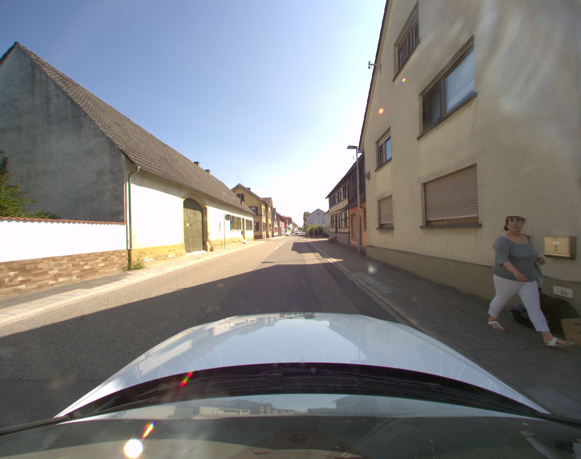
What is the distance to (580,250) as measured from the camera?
285cm

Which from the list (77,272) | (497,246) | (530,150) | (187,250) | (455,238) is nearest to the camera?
(497,246)

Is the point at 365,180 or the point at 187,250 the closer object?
the point at 365,180

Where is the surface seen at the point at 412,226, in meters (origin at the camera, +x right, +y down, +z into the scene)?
(3.95, -0.10, 7.01)

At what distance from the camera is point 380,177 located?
9576 millimetres

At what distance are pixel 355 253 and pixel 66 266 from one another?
493 inches

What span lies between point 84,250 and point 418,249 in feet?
35.2

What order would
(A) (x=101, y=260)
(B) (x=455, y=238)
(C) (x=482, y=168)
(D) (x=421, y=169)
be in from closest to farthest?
(C) (x=482, y=168)
(B) (x=455, y=238)
(D) (x=421, y=169)
(A) (x=101, y=260)

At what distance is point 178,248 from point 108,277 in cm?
529

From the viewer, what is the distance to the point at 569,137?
9.65ft

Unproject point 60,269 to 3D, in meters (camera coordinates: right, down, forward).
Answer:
(-6.69, 1.15, 6.51)

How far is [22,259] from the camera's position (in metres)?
5.71

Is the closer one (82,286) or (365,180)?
(82,286)

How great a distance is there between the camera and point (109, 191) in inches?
360

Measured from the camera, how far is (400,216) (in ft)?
25.5

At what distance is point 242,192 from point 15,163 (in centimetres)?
3763

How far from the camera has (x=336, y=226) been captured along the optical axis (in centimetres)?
2785

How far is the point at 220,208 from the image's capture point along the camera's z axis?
20645 mm

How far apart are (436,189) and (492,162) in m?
1.86

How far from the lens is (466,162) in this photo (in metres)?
4.72

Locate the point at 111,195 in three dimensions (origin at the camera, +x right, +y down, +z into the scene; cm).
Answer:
(-731, -136, 913)

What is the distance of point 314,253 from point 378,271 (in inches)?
303

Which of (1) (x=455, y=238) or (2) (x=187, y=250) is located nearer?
(1) (x=455, y=238)
